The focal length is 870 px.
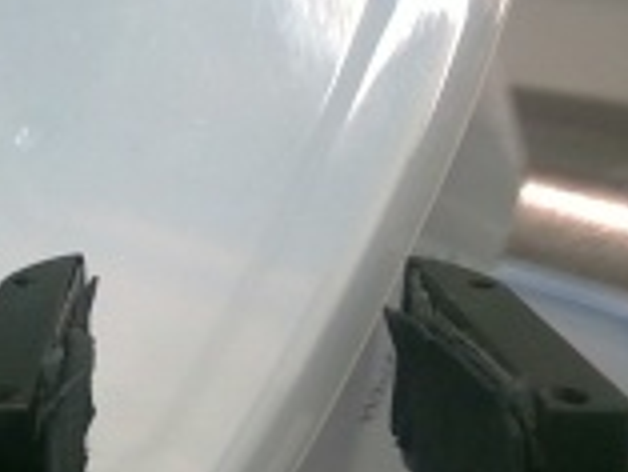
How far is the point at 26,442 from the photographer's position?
0.226 ft

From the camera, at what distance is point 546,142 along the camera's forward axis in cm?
172.3

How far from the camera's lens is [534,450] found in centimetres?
7.6

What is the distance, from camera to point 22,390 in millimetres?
71

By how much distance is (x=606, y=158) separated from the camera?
1.664 metres

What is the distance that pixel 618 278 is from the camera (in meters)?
1.446

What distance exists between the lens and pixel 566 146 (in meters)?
1.702

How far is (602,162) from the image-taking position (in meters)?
1.658

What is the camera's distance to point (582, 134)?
67.89 inches
